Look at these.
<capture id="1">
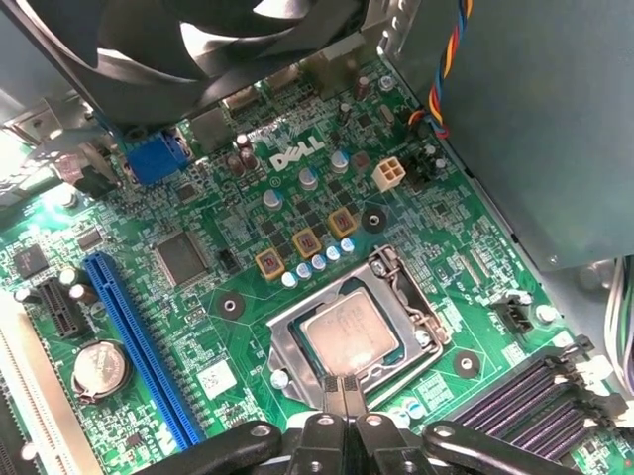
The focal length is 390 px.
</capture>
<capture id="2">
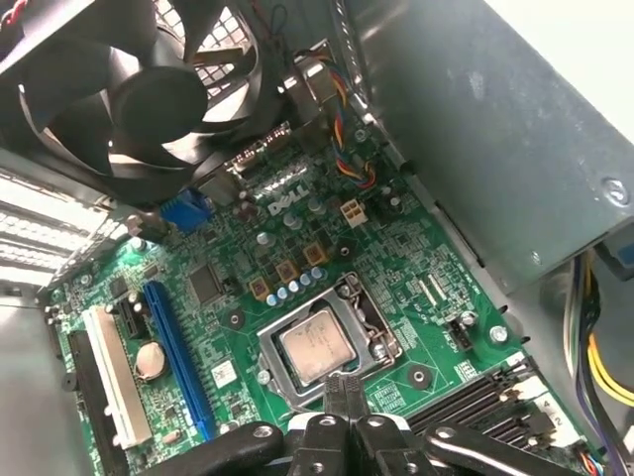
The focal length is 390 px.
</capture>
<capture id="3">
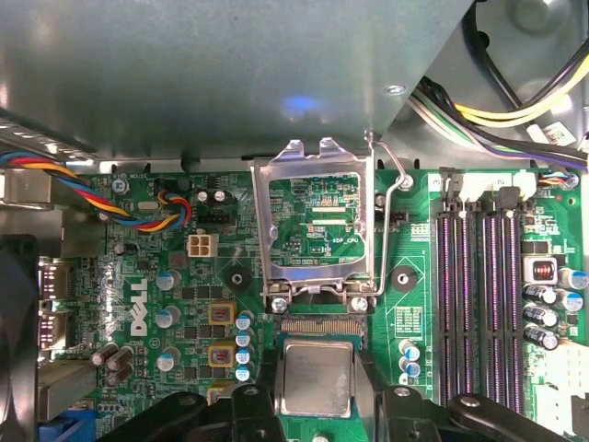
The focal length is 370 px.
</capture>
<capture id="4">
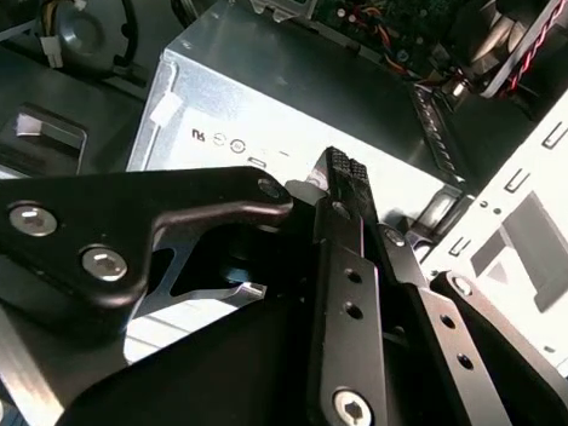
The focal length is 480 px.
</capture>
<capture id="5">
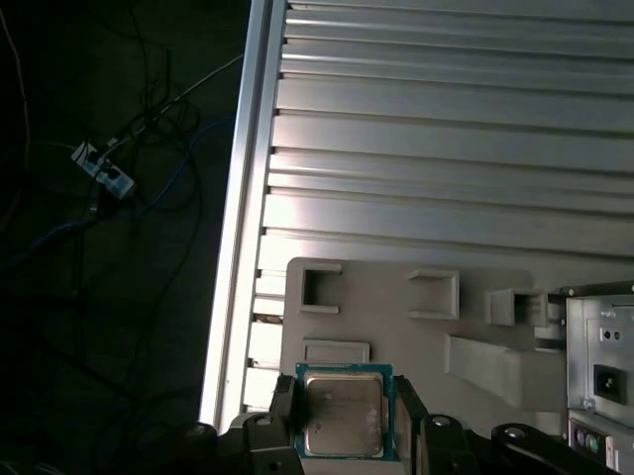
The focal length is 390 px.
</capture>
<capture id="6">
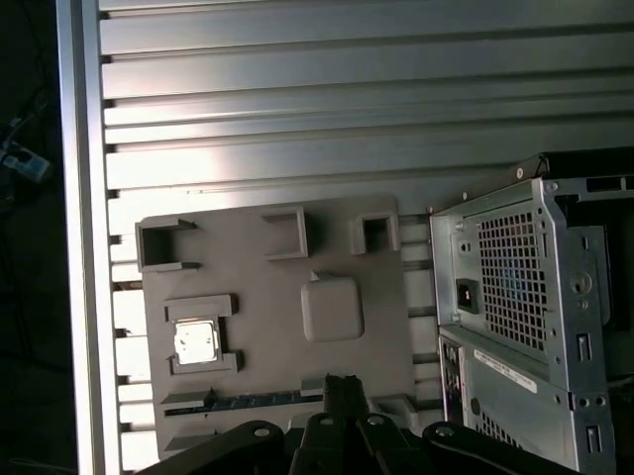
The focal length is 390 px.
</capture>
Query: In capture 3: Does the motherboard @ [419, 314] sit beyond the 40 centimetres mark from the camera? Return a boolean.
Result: false
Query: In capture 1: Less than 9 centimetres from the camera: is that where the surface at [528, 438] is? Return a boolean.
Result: false
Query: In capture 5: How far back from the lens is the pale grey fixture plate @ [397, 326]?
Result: The depth is 34.1 centimetres.
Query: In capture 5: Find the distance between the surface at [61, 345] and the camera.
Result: Somewhere near 118.2 centimetres.
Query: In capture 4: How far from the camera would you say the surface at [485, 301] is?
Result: I'd say 11.8 centimetres.
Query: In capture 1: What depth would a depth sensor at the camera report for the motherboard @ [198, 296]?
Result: 17.0 centimetres or so.
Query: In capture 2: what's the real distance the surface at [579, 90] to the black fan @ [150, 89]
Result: The distance is about 13.4 centimetres.
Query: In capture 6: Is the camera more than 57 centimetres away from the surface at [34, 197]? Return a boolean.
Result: true
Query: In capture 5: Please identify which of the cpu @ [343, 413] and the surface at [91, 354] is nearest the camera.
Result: Going with the cpu @ [343, 413].
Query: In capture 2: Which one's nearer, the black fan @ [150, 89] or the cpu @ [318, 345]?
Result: The black fan, I think.
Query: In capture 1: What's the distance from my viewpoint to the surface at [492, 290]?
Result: 17.7 centimetres, roughly.
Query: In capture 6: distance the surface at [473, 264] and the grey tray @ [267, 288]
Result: Best guess: 16.3 centimetres.
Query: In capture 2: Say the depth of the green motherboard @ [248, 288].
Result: 23.0 centimetres or so.
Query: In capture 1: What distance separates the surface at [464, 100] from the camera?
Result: 17.3 centimetres, roughly.
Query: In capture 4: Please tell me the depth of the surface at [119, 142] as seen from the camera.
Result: 30.1 centimetres or so.
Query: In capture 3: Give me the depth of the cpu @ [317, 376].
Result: That's 15.6 centimetres.
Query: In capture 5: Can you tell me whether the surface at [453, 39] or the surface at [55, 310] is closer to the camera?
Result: Pretty sure it's the surface at [453, 39].
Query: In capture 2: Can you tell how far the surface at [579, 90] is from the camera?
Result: The depth is 6.6 centimetres.
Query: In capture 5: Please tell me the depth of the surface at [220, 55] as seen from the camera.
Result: Roughly 132.2 centimetres.
